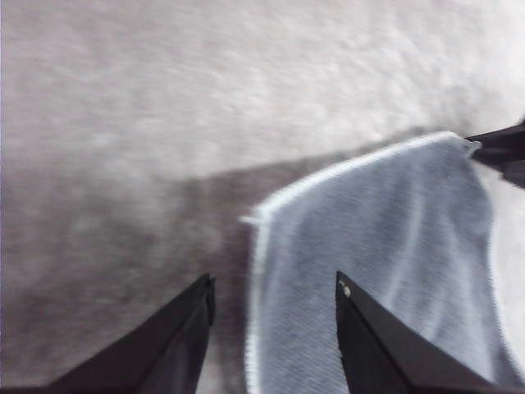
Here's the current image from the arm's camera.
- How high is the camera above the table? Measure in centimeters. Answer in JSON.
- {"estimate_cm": 12.0}
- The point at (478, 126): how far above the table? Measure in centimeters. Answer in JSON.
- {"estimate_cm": 0.0}
